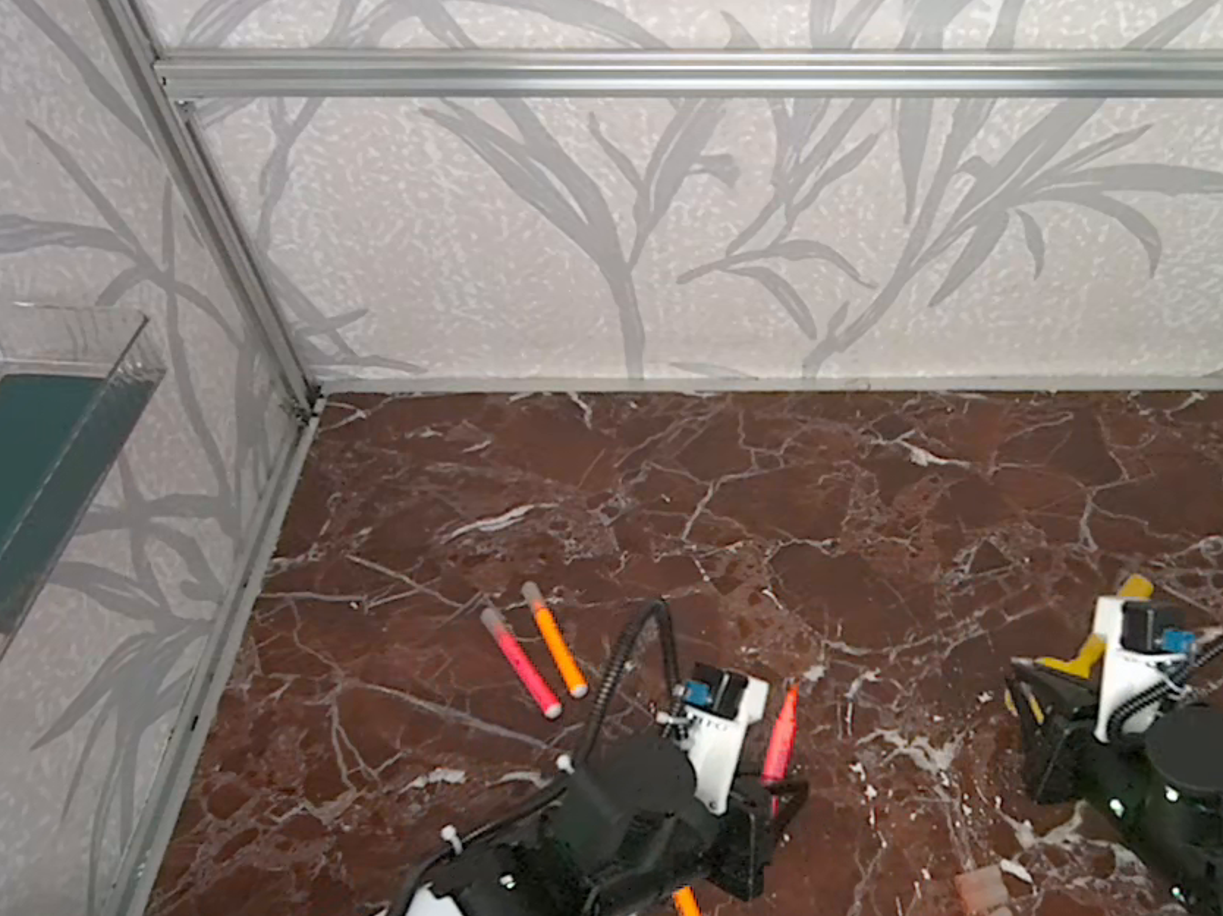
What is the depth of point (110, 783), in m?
0.934
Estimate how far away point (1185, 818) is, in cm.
59.1
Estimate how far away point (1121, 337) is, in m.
1.248
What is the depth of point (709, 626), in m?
1.043
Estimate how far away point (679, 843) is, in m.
0.682
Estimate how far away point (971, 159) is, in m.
1.063
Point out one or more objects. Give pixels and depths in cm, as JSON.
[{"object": "orange pen beside red", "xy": [534, 595], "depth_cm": 105.3}, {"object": "clear pen cap pair", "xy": [980, 888], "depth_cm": 87.1}, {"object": "clear pen cap pair", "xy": [975, 893], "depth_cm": 87.0}]
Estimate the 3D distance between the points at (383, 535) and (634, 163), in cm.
45.7
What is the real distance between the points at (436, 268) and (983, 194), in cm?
58.0
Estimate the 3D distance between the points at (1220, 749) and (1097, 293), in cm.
71.8
